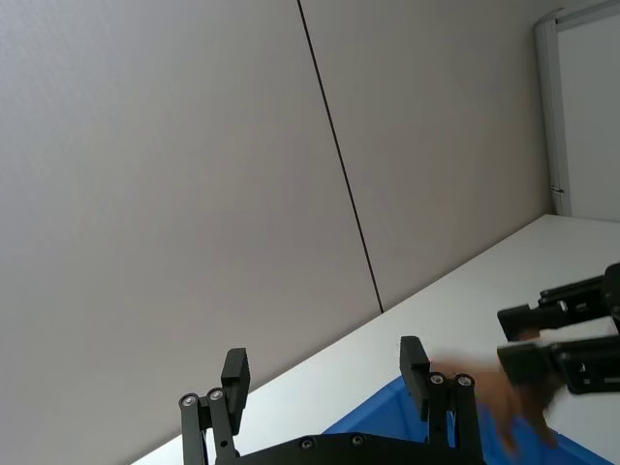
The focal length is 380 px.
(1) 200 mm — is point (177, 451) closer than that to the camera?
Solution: Nope.
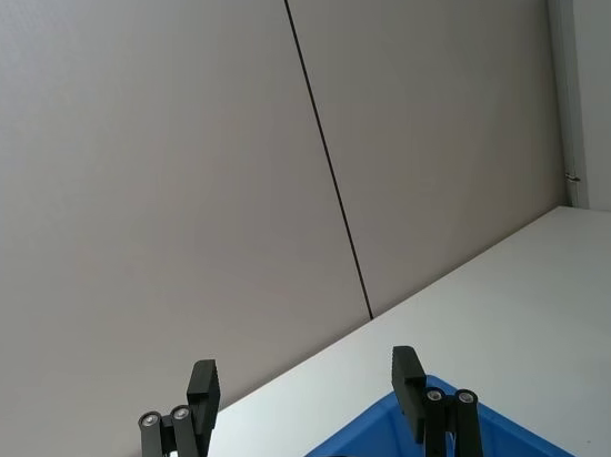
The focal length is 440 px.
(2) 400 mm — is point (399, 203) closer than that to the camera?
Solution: Nope.
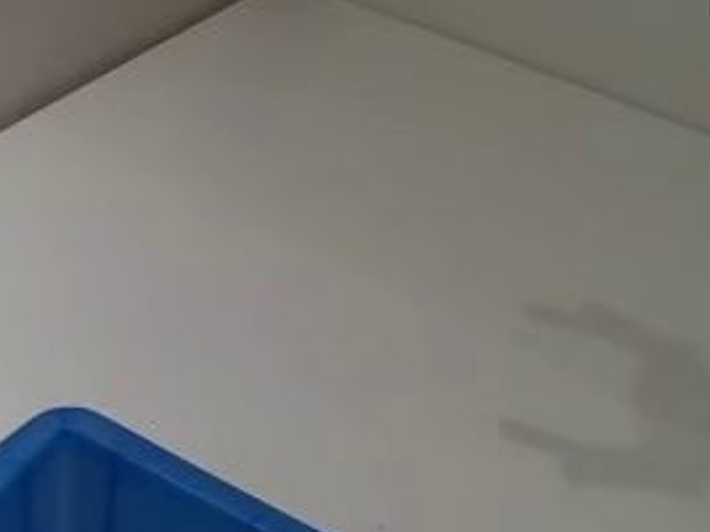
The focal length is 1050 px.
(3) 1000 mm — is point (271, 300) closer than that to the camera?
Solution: Yep.
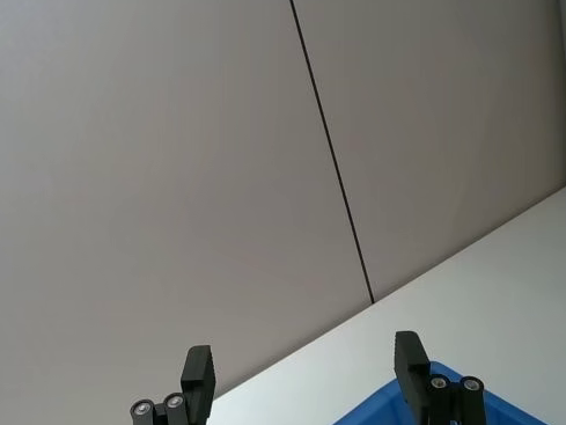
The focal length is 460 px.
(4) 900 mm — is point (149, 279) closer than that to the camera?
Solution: Yep.
